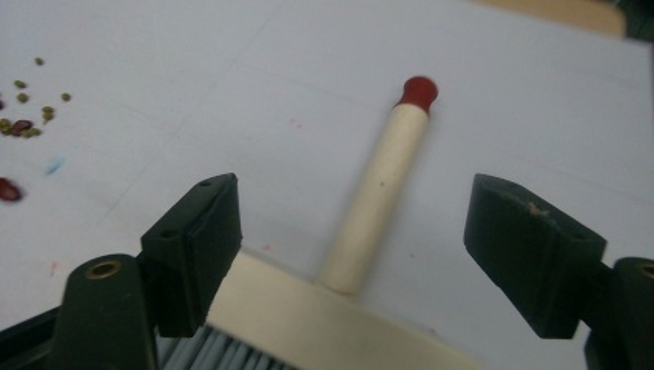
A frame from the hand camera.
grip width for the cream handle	0.023 meters
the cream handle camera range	0.178 meters
